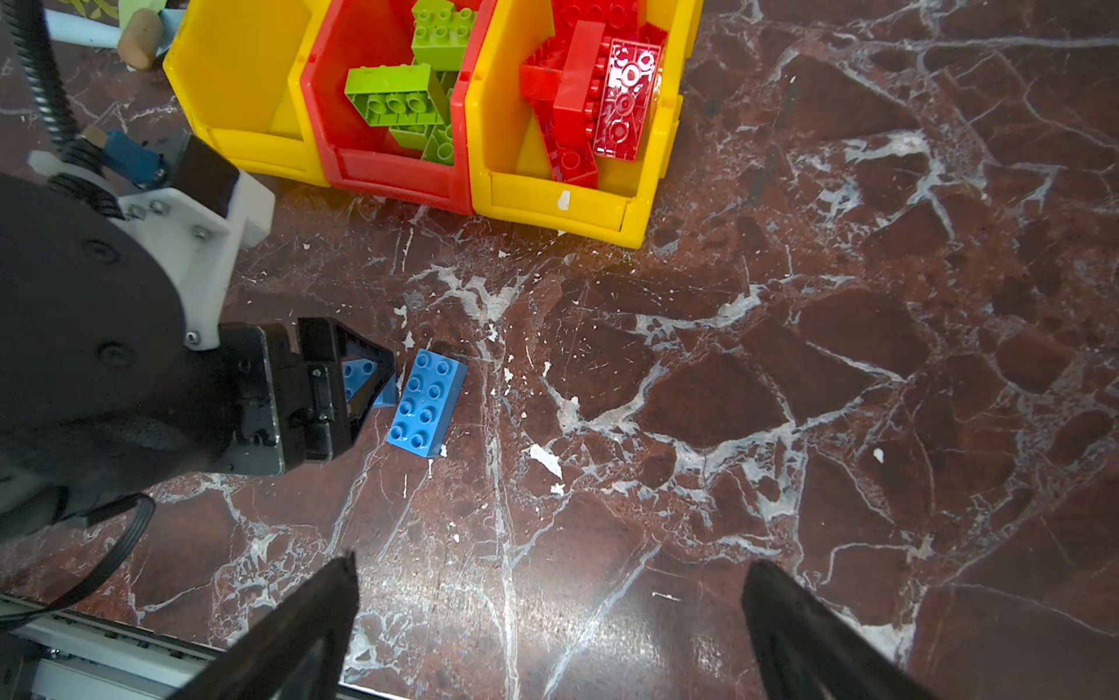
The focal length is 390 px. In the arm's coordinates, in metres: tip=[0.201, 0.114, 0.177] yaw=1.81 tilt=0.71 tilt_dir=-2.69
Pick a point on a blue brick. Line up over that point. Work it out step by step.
Blue brick: pixel (437, 377)
Where the gripper would land: (589, 495)
Error right in the image ~ -0.099 m
Error up in the image ~ 0.074 m
Image right, in the arm's axes = (cos(yaw), sin(yaw)) = (cos(1.81), sin(1.81)) = (-0.237, 0.972)
Image up, in the arm's axes = (-sin(yaw), cos(yaw)) = (-0.972, -0.237)
Move = error right * image right + error up * image up = -0.099 * (-0.237, 0.972) + 0.074 * (-0.972, -0.237) = (-0.048, -0.114) m
Goal = tip + move = (0.201, 0.114) + (-0.048, -0.114) = (0.153, 0.000) m
Length of the move = sqrt((-0.048)**2 + (-0.114)**2) = 0.124 m
Lined up to begin with (within 0.02 m)? 0.124 >= 0.02, so no
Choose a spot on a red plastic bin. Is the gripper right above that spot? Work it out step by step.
Red plastic bin: pixel (367, 166)
Where the gripper would land: (589, 495)
Error right in the image ~ -0.151 m
Error up in the image ~ 0.218 m
Image right, in the arm's axes = (cos(yaw), sin(yaw)) = (cos(1.81), sin(1.81)) = (-0.237, 0.972)
Image up, in the arm's axes = (-sin(yaw), cos(yaw)) = (-0.972, -0.237)
Move = error right * image right + error up * image up = -0.151 * (-0.237, 0.972) + 0.218 * (-0.972, -0.237) = (-0.176, -0.198) m
Goal = tip + move = (0.201, 0.114) + (-0.176, -0.198) = (0.025, -0.084) m
Length of the move = sqrt((-0.176)**2 + (-0.198)**2) = 0.265 m
Lined up (within 0.02 m)? 0.265 >= 0.02, so no
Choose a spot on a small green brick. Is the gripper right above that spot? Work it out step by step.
Small green brick: pixel (394, 93)
Where the gripper would land: (589, 495)
Error right in the image ~ -0.126 m
Error up in the image ~ 0.262 m
Image right, in the arm's axes = (cos(yaw), sin(yaw)) = (cos(1.81), sin(1.81)) = (-0.237, 0.972)
Image up, in the arm's axes = (-sin(yaw), cos(yaw)) = (-0.972, -0.237)
Move = error right * image right + error up * image up = -0.126 * (-0.237, 0.972) + 0.262 * (-0.972, -0.237) = (-0.225, -0.185) m
Goal = tip + move = (0.201, 0.114) + (-0.225, -0.185) = (-0.024, -0.071) m
Length of the move = sqrt((-0.225)**2 + (-0.185)**2) = 0.291 m
Lined up (within 0.02 m)? 0.291 >= 0.02, so no
